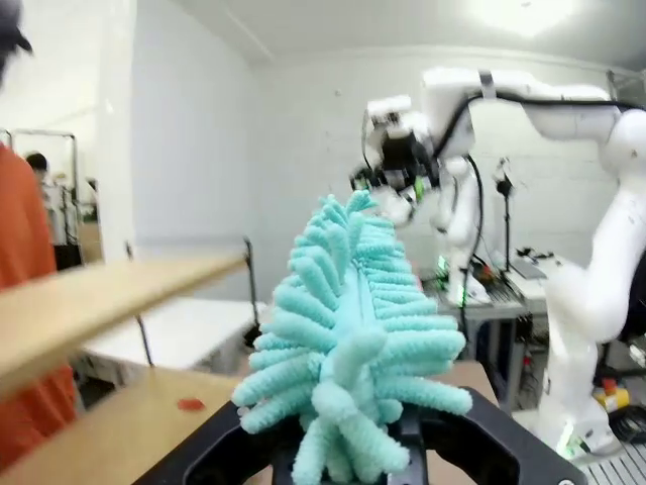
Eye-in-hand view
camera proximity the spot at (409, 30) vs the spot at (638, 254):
the spot at (638, 254)
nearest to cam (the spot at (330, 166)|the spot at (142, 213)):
the spot at (142, 213)
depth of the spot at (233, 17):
7.7 feet
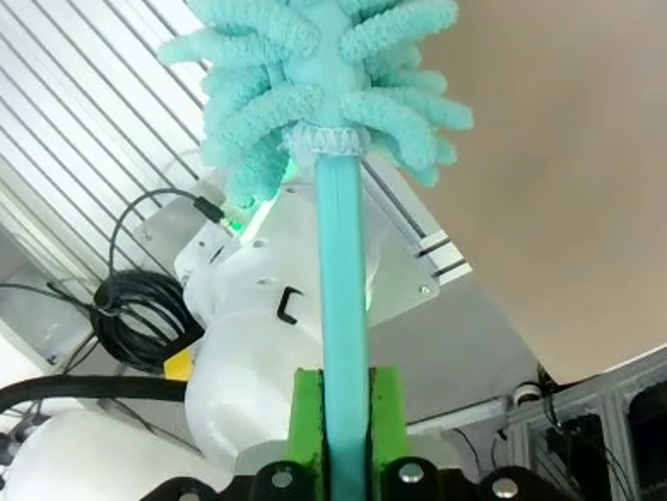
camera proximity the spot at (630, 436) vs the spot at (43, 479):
the spot at (43, 479)
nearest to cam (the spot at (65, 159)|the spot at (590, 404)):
the spot at (65, 159)
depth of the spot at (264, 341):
1.4 feet
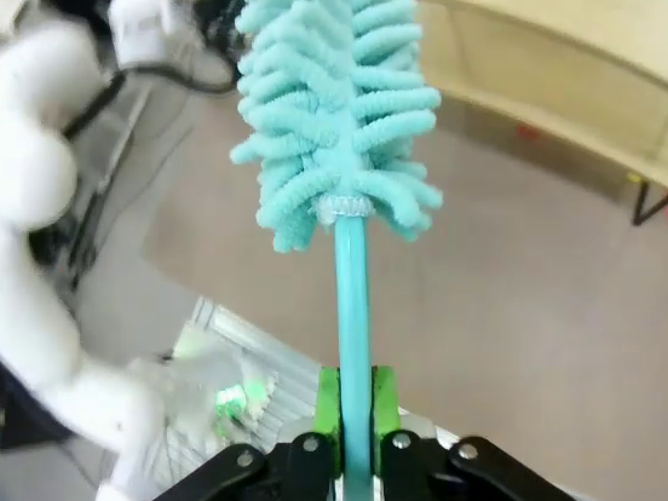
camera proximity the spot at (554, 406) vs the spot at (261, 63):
the spot at (261, 63)
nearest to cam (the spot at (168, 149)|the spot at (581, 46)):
the spot at (581, 46)
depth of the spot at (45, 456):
6.4 feet
